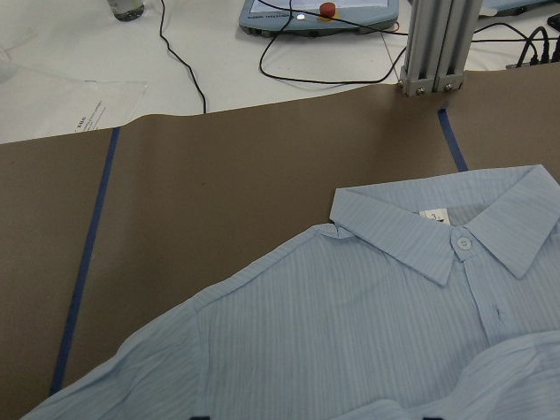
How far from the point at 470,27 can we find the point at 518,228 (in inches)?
8.36

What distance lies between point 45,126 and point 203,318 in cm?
54.8

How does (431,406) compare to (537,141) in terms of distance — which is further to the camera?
(537,141)

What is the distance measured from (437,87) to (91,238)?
425mm

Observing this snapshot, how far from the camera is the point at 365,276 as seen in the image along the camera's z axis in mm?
370

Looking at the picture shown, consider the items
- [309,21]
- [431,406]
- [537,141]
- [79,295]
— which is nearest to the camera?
[431,406]

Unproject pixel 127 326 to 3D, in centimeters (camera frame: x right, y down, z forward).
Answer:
(-13.9, 10.7, 37.4)

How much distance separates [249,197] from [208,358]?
0.170 m

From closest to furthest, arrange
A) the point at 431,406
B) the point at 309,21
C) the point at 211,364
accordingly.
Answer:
the point at 431,406
the point at 211,364
the point at 309,21

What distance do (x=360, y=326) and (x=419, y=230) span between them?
0.111 metres

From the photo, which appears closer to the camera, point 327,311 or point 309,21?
point 327,311

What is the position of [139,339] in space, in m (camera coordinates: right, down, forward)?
(-0.125, 0.115, 0.364)

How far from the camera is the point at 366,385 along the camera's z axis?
317mm

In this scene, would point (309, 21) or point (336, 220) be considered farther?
point (309, 21)

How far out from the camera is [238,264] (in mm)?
395

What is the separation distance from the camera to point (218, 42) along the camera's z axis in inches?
31.40

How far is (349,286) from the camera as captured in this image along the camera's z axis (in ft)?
1.204

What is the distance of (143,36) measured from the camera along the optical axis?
84.8cm

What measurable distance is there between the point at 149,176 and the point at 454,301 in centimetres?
34.6

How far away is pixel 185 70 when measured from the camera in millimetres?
761

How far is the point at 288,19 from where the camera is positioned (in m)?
0.758

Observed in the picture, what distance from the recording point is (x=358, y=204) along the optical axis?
0.411 meters

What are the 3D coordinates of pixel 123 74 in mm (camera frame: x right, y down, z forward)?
(-298, -258, 778)
